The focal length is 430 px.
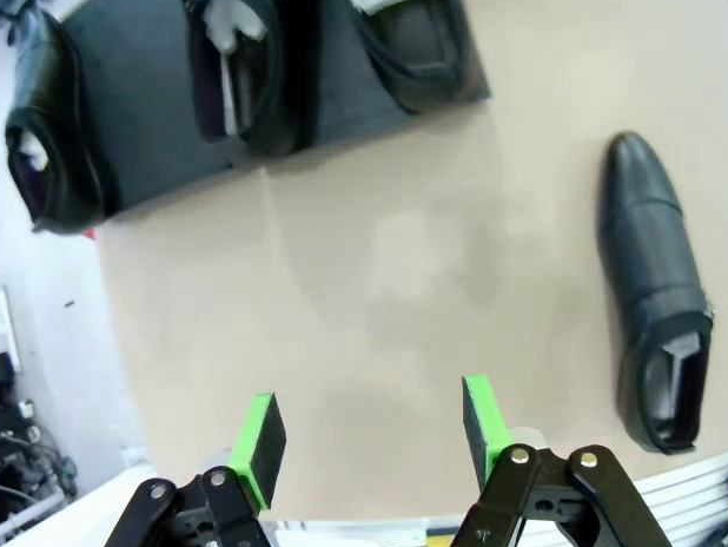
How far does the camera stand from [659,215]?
28.9 centimetres

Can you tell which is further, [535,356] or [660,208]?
[535,356]

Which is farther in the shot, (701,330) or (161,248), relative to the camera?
(161,248)

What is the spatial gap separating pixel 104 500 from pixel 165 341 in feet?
4.49

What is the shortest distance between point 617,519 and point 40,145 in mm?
475

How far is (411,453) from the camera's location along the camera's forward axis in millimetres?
399

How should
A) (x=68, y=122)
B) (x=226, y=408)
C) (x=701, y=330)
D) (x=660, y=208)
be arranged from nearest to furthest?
(x=701, y=330)
(x=660, y=208)
(x=68, y=122)
(x=226, y=408)

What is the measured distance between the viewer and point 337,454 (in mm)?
417

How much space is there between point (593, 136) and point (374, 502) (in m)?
0.42

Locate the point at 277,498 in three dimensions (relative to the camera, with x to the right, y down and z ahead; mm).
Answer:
(-100, 257, 439)

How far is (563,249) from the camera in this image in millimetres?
353

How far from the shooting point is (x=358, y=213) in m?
0.39

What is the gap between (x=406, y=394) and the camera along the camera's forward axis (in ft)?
1.30

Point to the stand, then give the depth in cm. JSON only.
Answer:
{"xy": [141, 99], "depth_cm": 34.7}

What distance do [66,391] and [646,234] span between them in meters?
2.34

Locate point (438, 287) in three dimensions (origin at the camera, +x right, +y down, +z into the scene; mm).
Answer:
(67, 12, 381)

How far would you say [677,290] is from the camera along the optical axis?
26.3cm

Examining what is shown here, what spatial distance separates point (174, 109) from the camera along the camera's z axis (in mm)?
345
